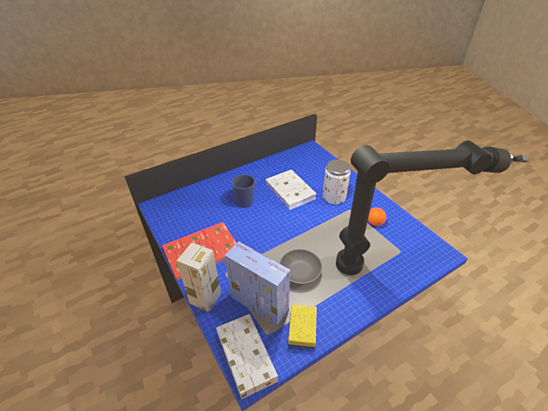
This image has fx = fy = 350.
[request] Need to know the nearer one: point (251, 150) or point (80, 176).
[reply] Point (251, 150).
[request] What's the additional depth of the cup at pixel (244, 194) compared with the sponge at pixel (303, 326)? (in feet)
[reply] Approximately 1.0ft.
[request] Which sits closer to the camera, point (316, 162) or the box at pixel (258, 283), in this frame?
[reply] The box at pixel (258, 283).
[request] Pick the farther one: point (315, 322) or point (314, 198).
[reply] Point (314, 198).
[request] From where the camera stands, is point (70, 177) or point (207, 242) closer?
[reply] Point (207, 242).
